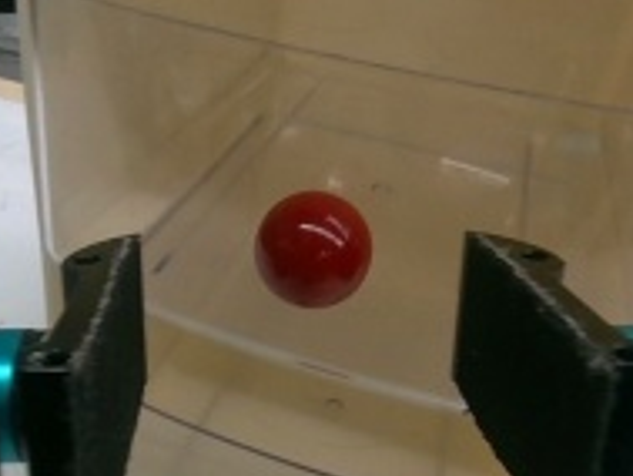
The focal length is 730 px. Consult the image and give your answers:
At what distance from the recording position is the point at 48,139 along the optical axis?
0.139 meters

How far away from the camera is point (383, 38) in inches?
10.35

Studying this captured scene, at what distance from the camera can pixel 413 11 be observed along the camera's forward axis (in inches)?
10.14

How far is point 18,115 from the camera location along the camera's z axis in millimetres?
454

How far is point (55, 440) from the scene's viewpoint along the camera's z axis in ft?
0.232

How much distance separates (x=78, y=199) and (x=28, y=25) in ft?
0.131

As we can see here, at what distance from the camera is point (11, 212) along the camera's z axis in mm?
351

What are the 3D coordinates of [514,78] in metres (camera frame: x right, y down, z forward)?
(0.066, -0.054, 0.258)

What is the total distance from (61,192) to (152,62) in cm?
4.1

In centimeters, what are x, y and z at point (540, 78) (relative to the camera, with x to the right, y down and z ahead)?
(7.4, -5.3, 25.6)

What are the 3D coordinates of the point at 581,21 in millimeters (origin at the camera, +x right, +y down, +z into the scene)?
(83, -69, 247)

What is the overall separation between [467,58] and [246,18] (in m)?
0.078

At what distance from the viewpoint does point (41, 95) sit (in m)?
0.135

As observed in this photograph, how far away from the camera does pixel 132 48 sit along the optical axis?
0.524 feet

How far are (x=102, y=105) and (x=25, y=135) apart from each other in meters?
0.307

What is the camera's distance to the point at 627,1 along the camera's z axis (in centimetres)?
24.0
